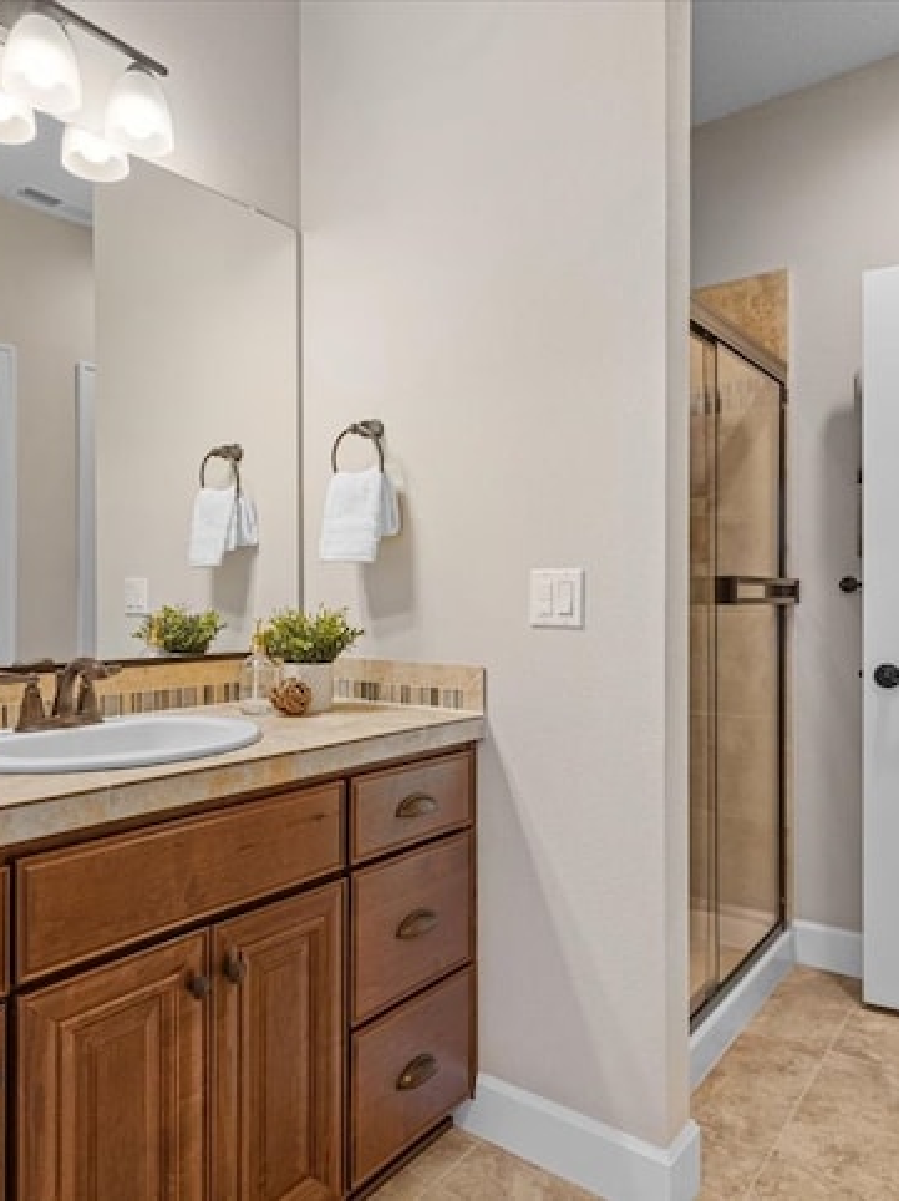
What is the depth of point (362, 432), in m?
2.012
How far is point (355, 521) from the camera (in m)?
1.931
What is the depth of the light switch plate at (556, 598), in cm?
172.0
